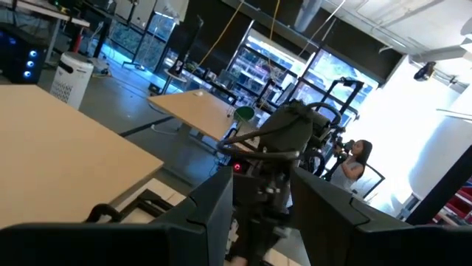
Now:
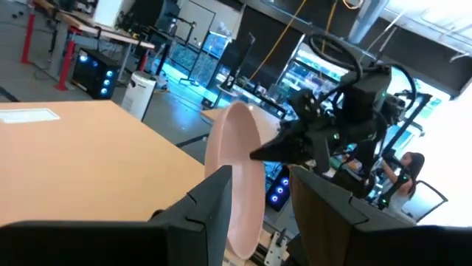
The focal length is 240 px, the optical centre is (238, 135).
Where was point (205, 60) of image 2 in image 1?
[151, 42]
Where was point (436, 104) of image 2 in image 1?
[368, 91]
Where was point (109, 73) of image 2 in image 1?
[32, 53]
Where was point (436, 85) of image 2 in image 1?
[367, 73]
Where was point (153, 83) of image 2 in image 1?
[90, 66]
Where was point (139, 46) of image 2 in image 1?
[70, 23]
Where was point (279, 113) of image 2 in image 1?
[230, 99]
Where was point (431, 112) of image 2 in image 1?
[364, 98]
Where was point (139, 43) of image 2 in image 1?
[70, 20]
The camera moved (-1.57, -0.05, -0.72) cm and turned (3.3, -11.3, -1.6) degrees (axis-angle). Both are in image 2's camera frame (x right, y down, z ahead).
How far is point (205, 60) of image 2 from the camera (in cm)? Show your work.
Match in image 1: (151, 42)
Lens distortion: small
With the camera's turn undone = (151, 42) rotated by (-3.3, 11.3, 1.6) degrees = (205, 60)
Disparity in x = 205 − 205 = 0 px, too small to triangulate
Depth ≈ 463.0 cm
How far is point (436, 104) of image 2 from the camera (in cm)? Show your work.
Match in image 1: (368, 91)
Lens distortion: small
With the camera's turn undone = (368, 91) rotated by (-3.3, 11.3, 1.6) degrees = (437, 105)
Disparity in x = 437 − 436 = 1 px, too small to triangulate
Depth ≈ 383.8 cm
